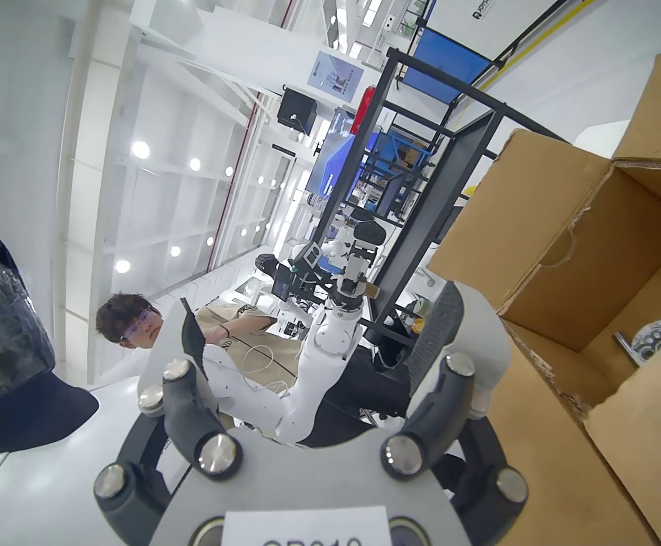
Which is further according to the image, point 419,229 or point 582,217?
point 419,229

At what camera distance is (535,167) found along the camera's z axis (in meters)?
0.315

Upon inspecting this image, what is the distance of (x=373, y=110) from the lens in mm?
713

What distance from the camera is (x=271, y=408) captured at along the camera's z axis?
61.2 cm

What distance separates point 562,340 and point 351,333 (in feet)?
1.133

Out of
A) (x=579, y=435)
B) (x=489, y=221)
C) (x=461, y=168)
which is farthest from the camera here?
(x=461, y=168)

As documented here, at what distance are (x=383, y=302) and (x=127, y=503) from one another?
901 mm

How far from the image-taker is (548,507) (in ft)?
0.628

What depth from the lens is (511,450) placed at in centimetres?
24.5

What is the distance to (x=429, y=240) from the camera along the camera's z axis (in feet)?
2.532

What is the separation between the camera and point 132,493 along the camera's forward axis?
0.201 feet

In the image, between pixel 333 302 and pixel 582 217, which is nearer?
pixel 582 217

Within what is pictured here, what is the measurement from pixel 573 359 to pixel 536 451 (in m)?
0.189

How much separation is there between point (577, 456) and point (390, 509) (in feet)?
0.809

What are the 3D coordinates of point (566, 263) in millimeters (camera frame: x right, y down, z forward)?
(322, -20, 320)

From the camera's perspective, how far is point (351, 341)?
54.5 centimetres

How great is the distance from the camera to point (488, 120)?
0.703 metres

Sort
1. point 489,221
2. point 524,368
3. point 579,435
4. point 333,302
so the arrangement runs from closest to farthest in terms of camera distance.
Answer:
point 579,435 → point 524,368 → point 489,221 → point 333,302

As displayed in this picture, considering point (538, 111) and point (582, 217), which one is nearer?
point (582, 217)

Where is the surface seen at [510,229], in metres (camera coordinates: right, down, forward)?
(0.263, -0.070, 0.347)

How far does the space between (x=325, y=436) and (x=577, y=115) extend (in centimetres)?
222.6

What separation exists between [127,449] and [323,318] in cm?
49.1

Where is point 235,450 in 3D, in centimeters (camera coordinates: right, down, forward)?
(-2.2, 4.2, 6.1)
